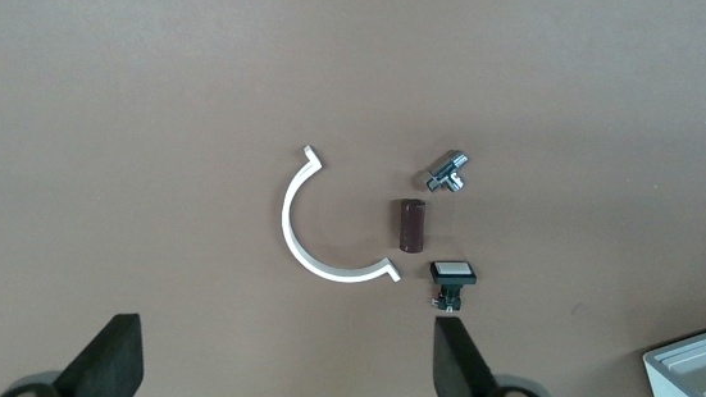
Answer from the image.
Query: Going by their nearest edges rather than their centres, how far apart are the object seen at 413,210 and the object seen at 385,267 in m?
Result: 0.02 meters
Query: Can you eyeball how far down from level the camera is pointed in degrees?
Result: 74°
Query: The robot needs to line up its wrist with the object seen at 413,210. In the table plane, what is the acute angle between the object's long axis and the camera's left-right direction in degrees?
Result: 89°
